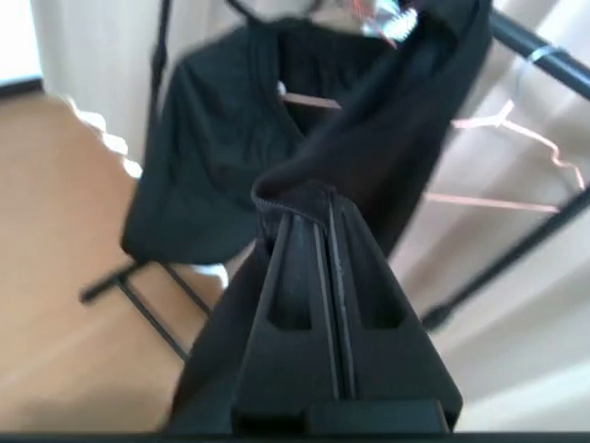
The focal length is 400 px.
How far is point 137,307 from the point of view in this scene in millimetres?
1238

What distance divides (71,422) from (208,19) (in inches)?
41.44

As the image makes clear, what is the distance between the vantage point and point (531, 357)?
2.728 feet

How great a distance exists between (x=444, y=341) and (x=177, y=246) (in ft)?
2.185

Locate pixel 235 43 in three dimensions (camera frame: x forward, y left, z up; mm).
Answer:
(506, 77, 228)

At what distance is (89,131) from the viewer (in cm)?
158.8

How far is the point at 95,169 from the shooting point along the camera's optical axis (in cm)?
149.5

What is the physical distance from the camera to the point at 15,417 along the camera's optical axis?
974 mm

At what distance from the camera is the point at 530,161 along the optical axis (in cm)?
62.4

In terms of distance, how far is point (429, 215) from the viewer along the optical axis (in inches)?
31.63

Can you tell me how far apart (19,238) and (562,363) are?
1506 millimetres

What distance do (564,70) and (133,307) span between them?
122.7 centimetres

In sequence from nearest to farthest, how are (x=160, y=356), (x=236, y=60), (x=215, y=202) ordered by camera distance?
(x=236, y=60) < (x=215, y=202) < (x=160, y=356)

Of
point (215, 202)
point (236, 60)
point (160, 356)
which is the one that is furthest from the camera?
point (160, 356)

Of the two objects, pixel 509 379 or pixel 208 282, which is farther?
pixel 208 282

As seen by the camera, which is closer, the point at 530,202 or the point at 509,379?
the point at 530,202

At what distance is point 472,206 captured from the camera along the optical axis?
72.8 centimetres

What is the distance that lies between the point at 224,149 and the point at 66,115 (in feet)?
4.249

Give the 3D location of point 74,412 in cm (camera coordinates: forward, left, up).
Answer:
(102.0, 57.9, -50.1)

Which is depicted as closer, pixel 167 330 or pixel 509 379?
pixel 509 379

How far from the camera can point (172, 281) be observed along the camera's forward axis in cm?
132.6

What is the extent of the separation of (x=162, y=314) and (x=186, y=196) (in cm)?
66.6

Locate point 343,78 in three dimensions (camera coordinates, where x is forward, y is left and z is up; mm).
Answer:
(606, -73, 219)
